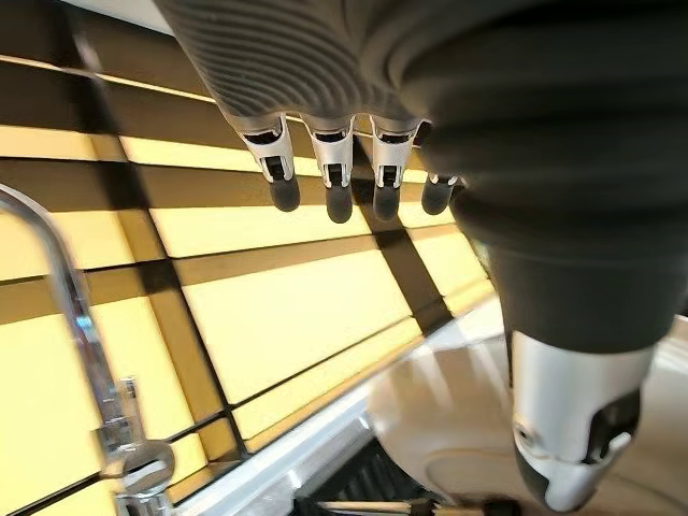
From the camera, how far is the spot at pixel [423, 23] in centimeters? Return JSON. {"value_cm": 5.7}
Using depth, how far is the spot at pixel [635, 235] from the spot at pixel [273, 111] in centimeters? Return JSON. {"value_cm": 9.1}
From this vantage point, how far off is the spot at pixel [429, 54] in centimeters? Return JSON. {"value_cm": 6.2}
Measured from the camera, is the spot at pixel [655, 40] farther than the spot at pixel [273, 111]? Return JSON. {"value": false}
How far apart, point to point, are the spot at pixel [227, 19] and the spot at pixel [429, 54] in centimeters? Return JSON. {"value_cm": 4.1}
